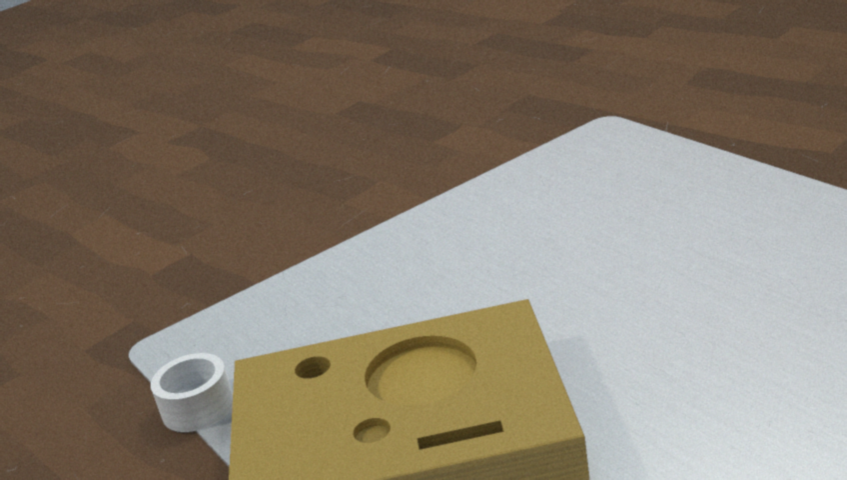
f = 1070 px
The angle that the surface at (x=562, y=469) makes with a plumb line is 0°.
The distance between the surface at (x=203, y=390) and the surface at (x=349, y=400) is 69 mm.
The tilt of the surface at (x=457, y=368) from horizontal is 0°.
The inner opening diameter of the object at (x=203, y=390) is 23 mm.
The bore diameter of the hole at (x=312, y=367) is 14 mm.
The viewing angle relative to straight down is 61°.
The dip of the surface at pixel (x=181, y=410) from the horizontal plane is 90°.
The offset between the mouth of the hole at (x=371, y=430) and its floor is 4 mm.
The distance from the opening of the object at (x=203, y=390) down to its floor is 13 mm.
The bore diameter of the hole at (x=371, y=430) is 13 mm.
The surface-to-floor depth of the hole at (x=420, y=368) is 6 mm.
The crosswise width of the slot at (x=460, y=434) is 6 mm.
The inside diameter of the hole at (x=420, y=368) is 43 mm.
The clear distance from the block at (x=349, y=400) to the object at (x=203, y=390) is 7 mm.
